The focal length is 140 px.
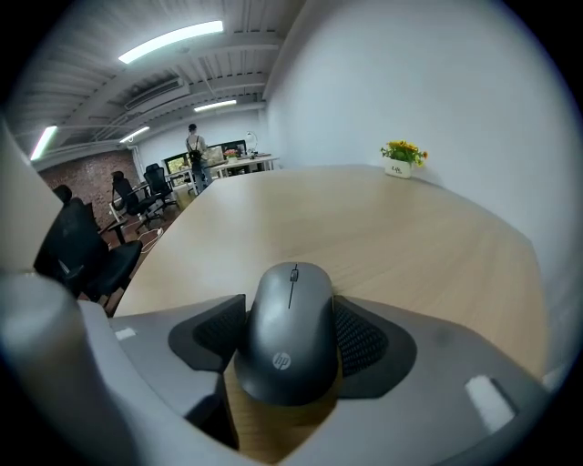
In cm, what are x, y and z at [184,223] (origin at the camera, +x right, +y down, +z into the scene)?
(-24.4, -1.7, 26.5)

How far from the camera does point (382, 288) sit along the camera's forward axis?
0.11m

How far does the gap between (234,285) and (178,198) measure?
15.460 ft

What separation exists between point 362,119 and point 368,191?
34.65 inches

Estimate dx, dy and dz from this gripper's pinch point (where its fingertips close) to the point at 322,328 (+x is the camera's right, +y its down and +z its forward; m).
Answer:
(0.026, 0.008, -0.032)

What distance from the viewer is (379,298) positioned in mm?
106

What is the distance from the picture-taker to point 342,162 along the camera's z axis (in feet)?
3.90

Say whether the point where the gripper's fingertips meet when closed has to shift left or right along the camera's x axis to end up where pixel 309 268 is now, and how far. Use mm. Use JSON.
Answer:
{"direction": "right", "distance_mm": 21}

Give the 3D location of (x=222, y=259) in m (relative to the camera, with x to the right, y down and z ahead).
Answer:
(-0.090, 0.038, 0.164)

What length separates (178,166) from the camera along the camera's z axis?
4.16 meters

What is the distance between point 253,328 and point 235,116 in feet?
20.51

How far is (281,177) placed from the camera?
545mm

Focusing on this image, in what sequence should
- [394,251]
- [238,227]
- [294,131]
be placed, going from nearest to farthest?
[394,251] → [238,227] → [294,131]

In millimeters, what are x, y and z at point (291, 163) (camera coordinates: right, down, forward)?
(-3, -1285, 2461)

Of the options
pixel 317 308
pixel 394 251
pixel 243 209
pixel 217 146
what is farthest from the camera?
pixel 217 146

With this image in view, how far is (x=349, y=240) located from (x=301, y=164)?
2.19 metres

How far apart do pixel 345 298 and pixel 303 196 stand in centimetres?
28.7

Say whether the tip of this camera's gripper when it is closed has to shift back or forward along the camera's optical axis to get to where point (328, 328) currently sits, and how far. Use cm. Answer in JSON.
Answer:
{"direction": "back", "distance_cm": 2.9}

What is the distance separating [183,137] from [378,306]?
21.435 feet

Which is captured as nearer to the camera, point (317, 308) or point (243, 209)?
point (317, 308)

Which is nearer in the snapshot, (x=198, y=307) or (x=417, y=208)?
(x=198, y=307)

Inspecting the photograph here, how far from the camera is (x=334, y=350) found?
68 mm

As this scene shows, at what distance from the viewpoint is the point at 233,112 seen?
3940mm

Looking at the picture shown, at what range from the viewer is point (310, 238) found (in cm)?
18.9

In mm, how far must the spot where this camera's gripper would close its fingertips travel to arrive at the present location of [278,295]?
17

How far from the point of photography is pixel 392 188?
377 mm
